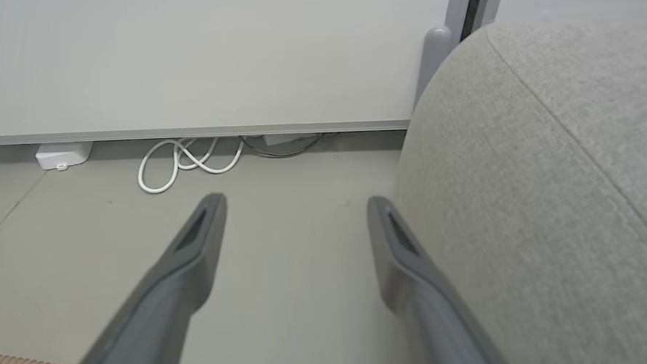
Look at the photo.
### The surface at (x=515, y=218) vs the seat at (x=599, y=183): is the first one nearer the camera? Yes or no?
No

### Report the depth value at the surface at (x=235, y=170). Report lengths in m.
The depth is 0.679 m.

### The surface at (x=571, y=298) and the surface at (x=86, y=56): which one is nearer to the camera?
That's the surface at (x=571, y=298).

